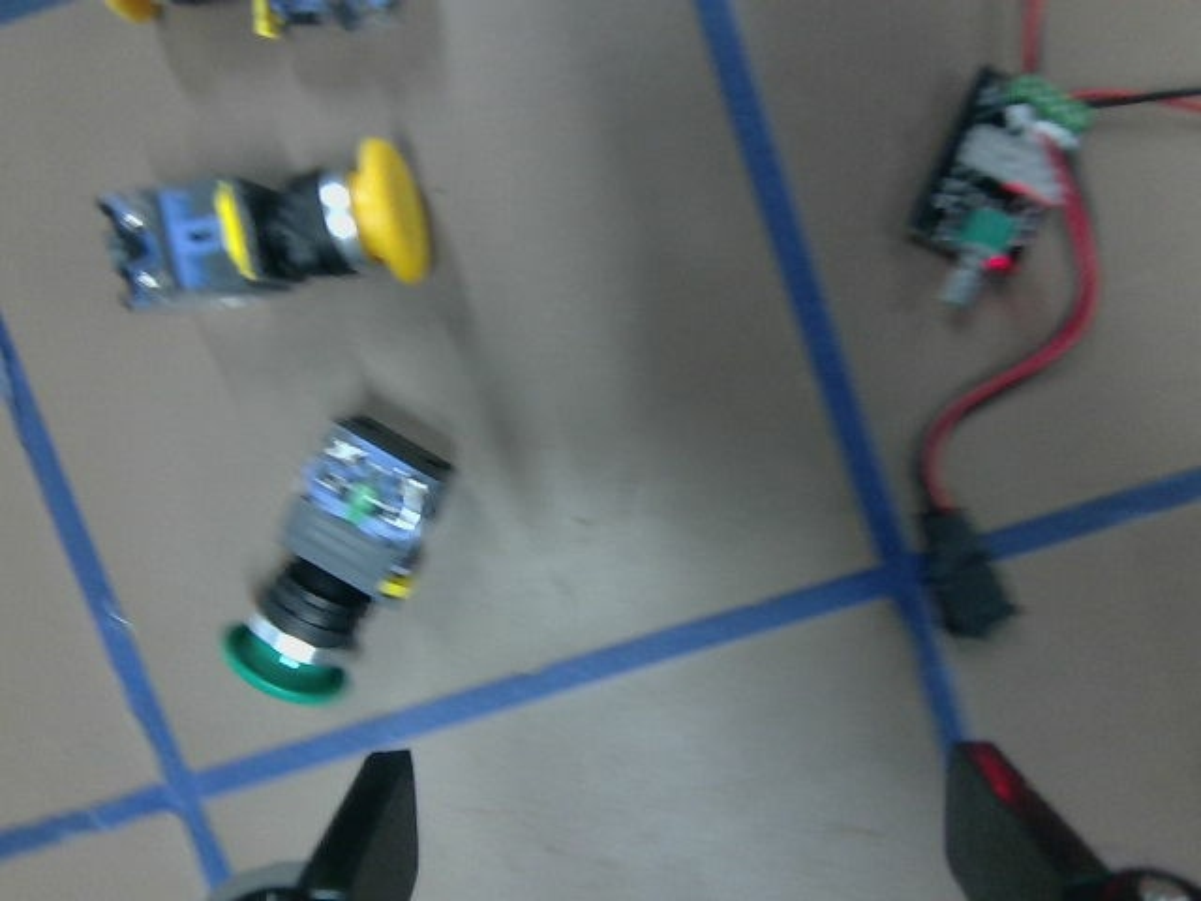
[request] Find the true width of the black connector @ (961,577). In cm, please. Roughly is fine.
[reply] 2 centimeters.
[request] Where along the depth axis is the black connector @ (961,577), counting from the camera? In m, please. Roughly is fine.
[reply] 0.27 meters.
